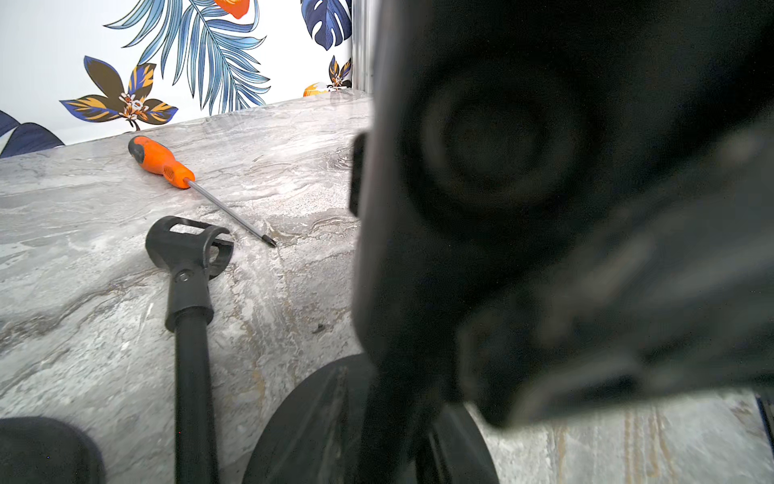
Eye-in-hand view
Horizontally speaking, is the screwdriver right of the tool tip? No
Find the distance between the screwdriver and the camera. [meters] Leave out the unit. 0.302
